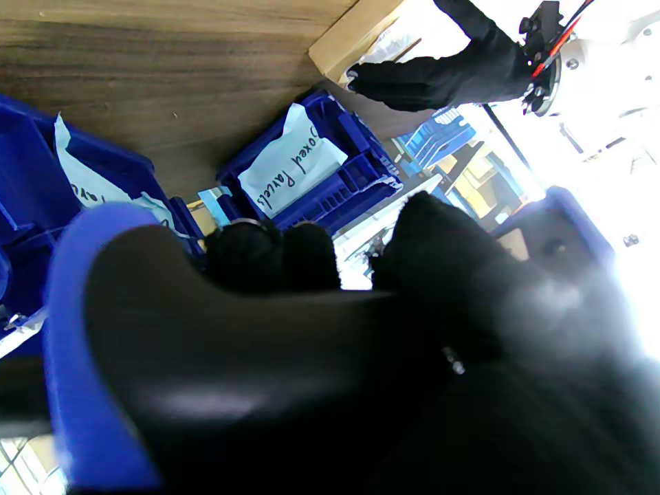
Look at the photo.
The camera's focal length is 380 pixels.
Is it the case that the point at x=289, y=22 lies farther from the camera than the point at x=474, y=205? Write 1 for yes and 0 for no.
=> 0
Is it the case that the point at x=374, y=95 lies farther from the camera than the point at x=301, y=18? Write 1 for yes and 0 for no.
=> 1
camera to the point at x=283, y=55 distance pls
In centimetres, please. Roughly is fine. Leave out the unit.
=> 38
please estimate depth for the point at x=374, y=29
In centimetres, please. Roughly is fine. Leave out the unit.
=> 39
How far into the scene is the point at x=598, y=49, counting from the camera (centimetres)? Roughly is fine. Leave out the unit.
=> 37
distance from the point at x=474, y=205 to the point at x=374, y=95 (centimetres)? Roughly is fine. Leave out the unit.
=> 76
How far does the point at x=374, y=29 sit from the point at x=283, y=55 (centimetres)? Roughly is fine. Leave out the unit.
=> 10
